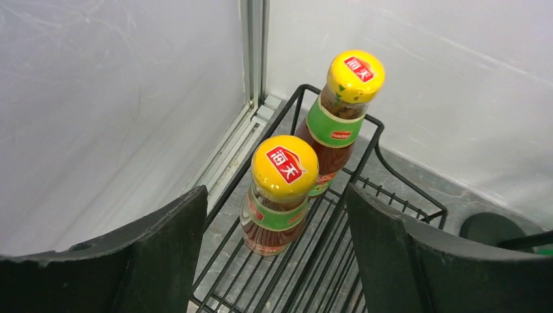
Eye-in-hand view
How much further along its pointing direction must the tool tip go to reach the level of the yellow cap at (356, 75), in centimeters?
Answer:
6.0 cm
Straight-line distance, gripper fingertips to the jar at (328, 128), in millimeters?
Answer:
72 mm
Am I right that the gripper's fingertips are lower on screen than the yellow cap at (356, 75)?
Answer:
Yes
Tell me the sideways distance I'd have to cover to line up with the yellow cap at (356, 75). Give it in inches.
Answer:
Right 1.8 in
